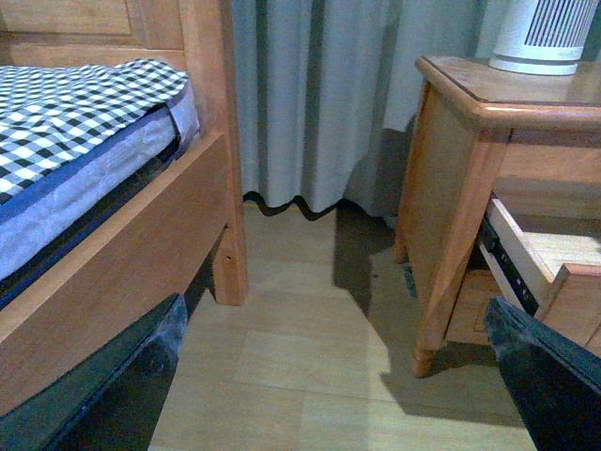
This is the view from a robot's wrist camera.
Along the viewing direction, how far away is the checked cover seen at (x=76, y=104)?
363 mm
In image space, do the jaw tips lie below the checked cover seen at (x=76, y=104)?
Yes
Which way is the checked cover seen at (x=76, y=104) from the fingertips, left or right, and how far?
Left by 227 mm
